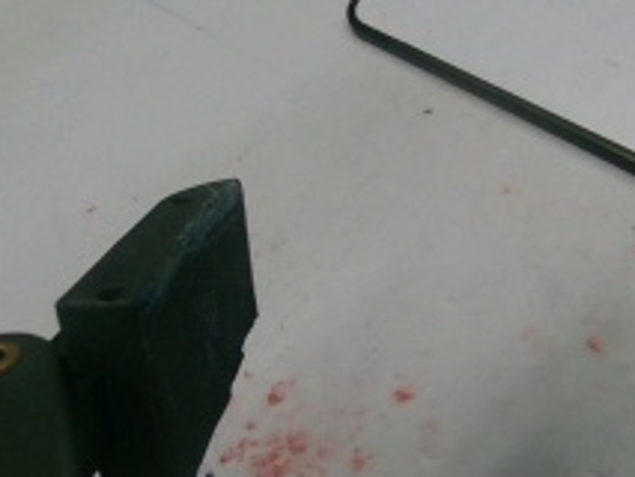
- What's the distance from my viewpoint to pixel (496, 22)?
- 21.7 centimetres
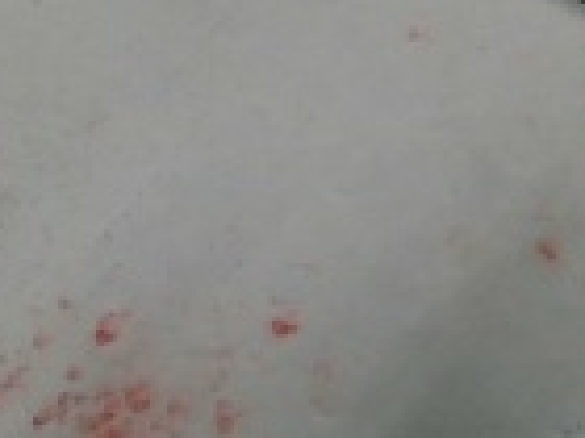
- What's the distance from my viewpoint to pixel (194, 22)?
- 19.5 centimetres
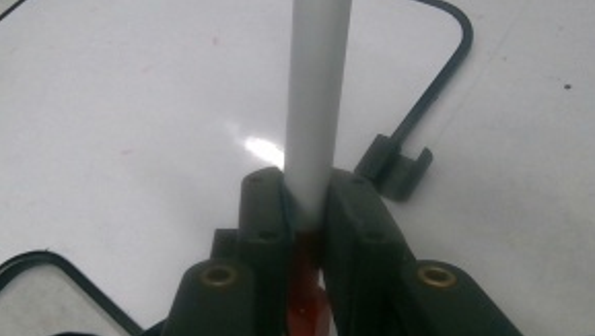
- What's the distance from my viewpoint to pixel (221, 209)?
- 14.4 centimetres
